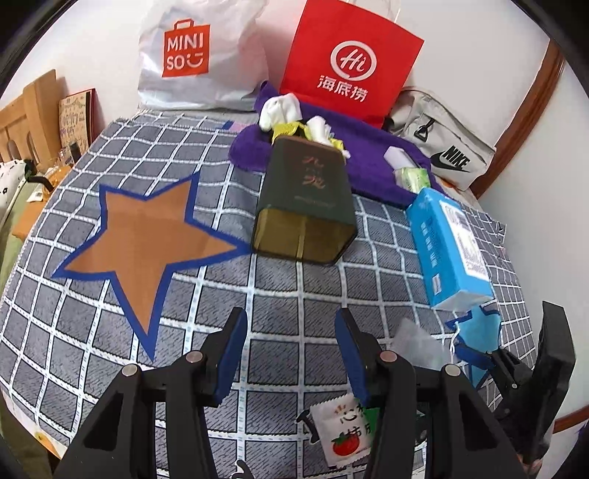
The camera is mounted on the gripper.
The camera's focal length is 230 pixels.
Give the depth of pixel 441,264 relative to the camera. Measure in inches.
8.5 inches from the camera.

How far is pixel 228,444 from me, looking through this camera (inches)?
Its depth is about 4.4 inches.

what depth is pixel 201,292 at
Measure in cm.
Depth: 17.0 centimeters.

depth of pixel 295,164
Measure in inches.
It's roughly 7.5 inches from the lens.

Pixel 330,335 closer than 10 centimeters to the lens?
No

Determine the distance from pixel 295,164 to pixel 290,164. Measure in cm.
Estimated: 0.5 centimeters.

